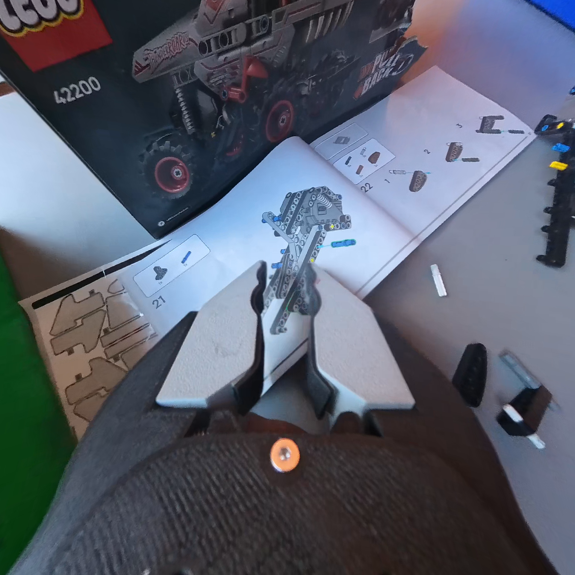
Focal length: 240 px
The surface at 242,42 is how far from the camera?
[A] 7.1 inches
[B] 4.7 inches
-> B
Please estimate how far the surface at 242,42 lies from the surface at 38,429.
[A] 5.5 inches
[B] 8.6 inches
-> B
Which is the far one, the surface at 237,208 or the surface at 38,429?
[A] the surface at 38,429
[B] the surface at 237,208
-> B
